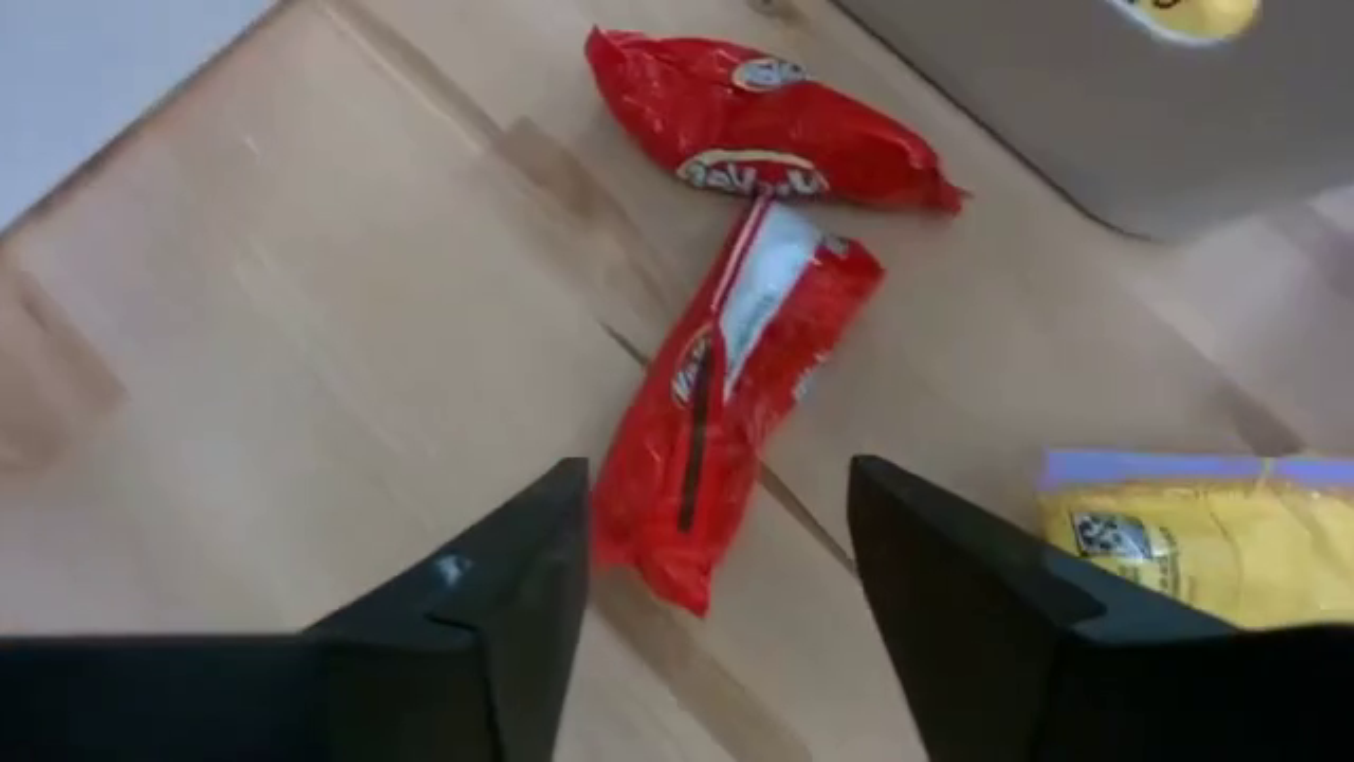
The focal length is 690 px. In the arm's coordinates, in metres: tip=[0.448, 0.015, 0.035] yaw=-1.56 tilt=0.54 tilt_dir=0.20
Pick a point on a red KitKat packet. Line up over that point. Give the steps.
Red KitKat packet: at (788, 286)
Where the gripper would land: (744, 494)
Offset right in the picture: about 0.009 m
Offset up in the picture: about 0.041 m
Picture right, in the arm's axes = (cos(yaw), sin(yaw)) = (cos(-1.56), sin(-1.56)) = (0.011, -1.000)
Picture up, in the arm's axes = (-sin(yaw), cos(yaw)) = (1.000, 0.011)
Move = offset right * picture right + offset up * picture up = 0.009 * (0.011, -1.000) + 0.041 * (1.000, 0.011) = (0.041, -0.009) m
Target = tip + move = (0.448, 0.015) + (0.041, -0.009) = (0.489, 0.006) m
Distance to move = sqrt(0.041^2 + (-0.009)^2) = 0.042 m
Lined up to begin with (within 0.02 m)? 0.042 >= 0.02, so no
